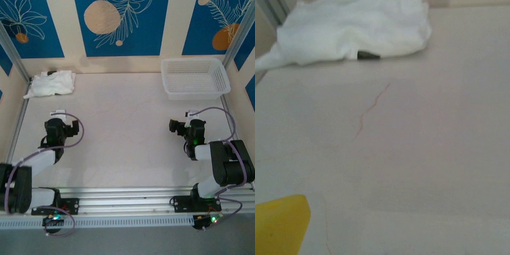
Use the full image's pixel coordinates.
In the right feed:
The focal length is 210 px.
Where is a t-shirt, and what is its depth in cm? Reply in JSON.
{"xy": [350, 32], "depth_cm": 29.7}
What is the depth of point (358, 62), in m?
0.323
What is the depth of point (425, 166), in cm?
21.0
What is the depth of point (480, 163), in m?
0.206
